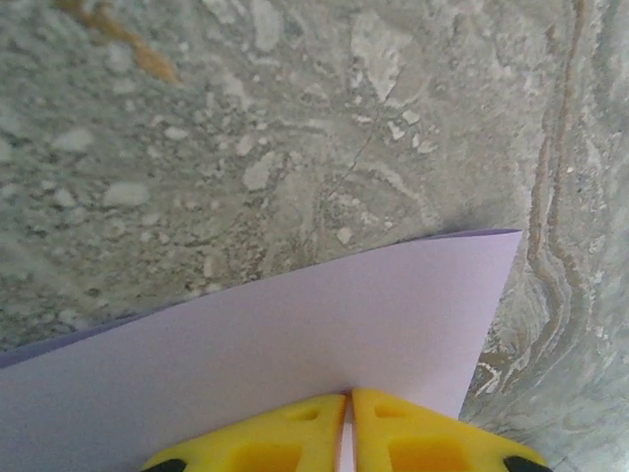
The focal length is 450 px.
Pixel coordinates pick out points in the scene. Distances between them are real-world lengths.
Going straight from the spot at pixel <401, 225> to the spot at pixel <119, 449> covers 6 centimeters.
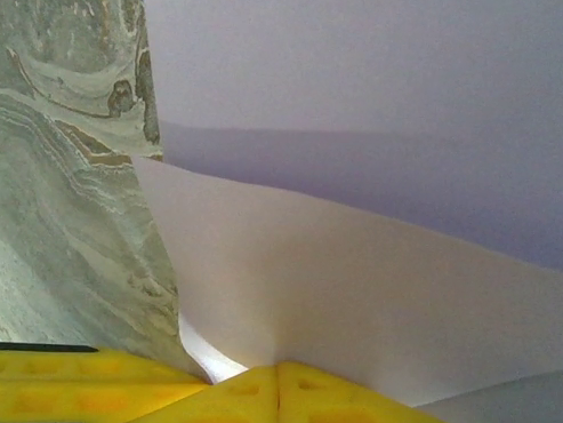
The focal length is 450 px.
Going straight from the spot at pixel <45, 396> to the spot at pixel <56, 298> covers 6 centimeters.
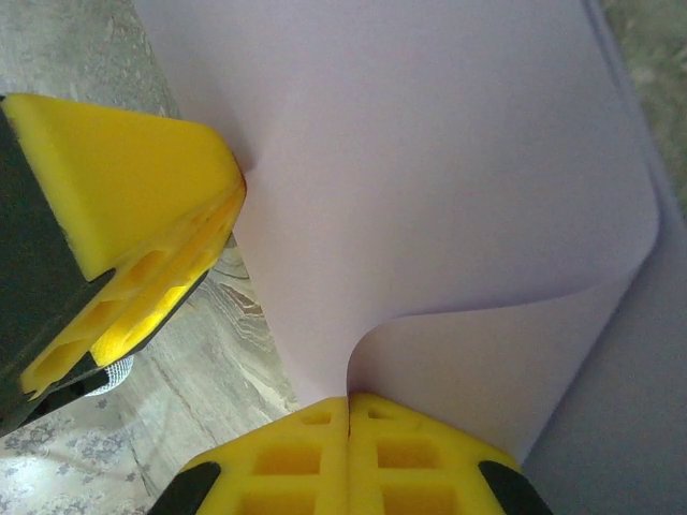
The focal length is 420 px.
Going straight from the spot at pixel <490, 295> to the spot at pixel <209, 187> covers 6 centimeters.
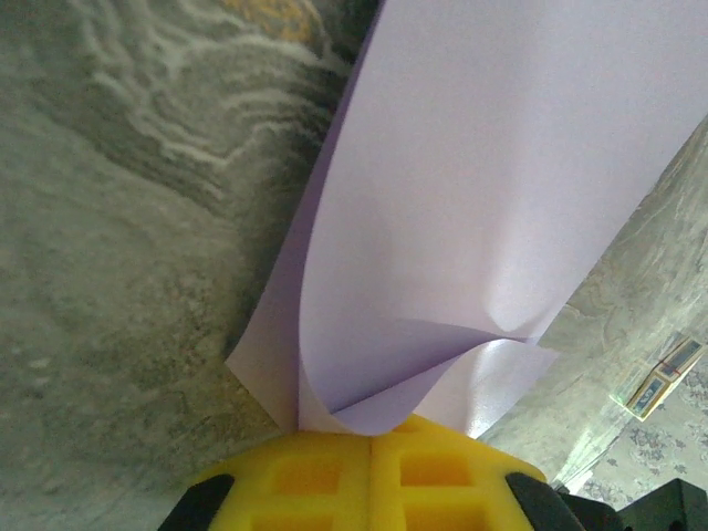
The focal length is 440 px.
Going straight from the spot at pixel <154, 470> to the spot at pixel <84, 120> covers 5 centimeters.
